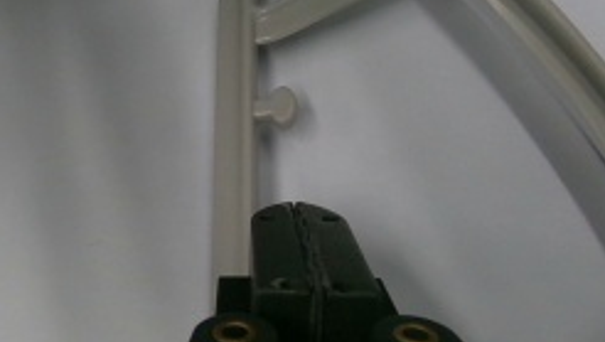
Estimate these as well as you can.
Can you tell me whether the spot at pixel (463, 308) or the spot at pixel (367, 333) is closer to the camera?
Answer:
The spot at pixel (367, 333).
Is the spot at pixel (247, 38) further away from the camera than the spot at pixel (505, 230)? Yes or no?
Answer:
Yes.
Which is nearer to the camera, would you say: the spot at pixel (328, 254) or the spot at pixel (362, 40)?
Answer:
The spot at pixel (328, 254).
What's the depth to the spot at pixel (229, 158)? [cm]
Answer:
14.0 centimetres.
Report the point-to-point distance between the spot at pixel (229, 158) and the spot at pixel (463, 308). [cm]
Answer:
6.7 centimetres.
